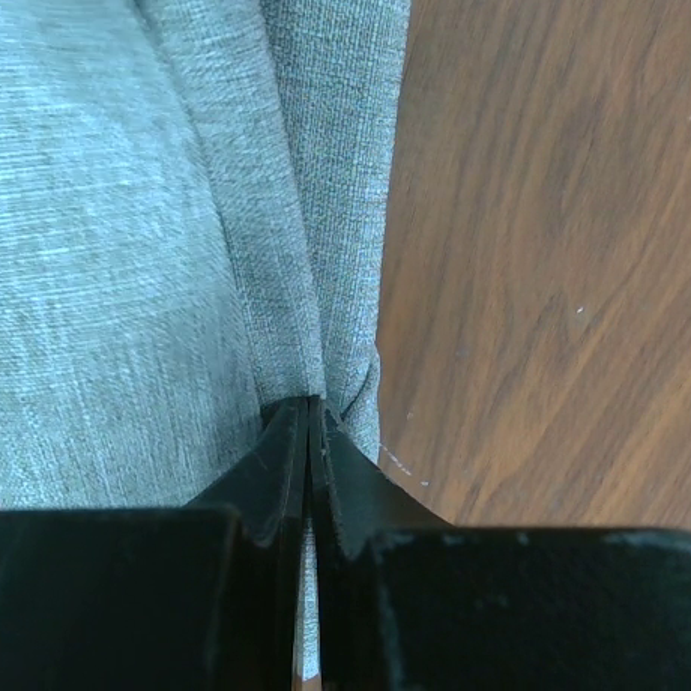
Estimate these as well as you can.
Operator question: is the grey cloth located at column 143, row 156 on the right of the gripper? (Y/N) Answer: N
